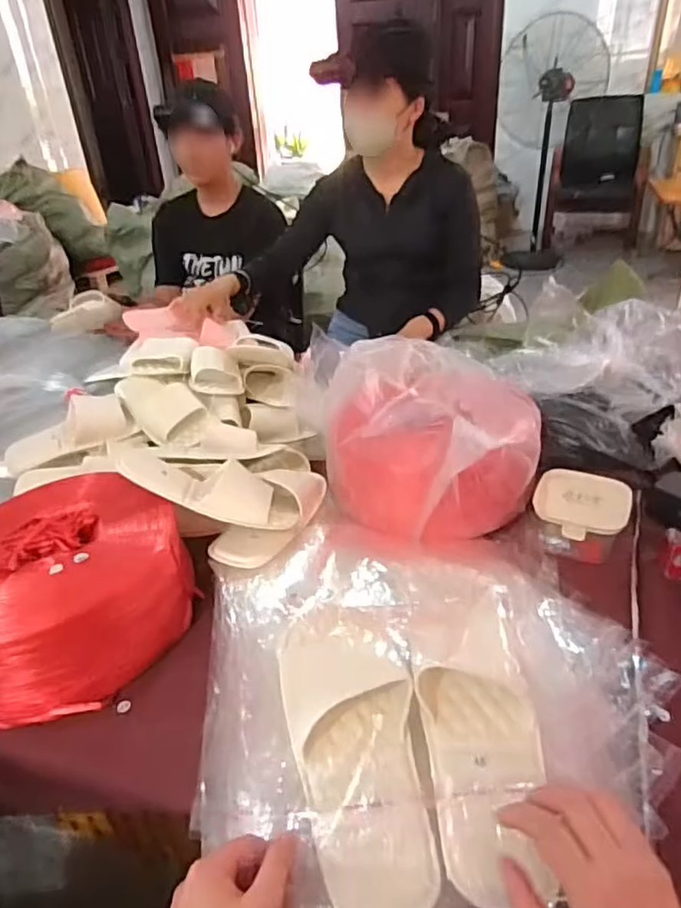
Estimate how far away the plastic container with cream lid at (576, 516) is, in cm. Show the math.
Opposite edges: (531, 505), (633, 505)
Actual span ~ 13.0 cm
Span in the image = 633 - 531 = 102 px
Focal length ~ 600 px
Distance from the camera = focal length * actual span / span in the image = 600 * 13.0 / 102 = 76.5 cm
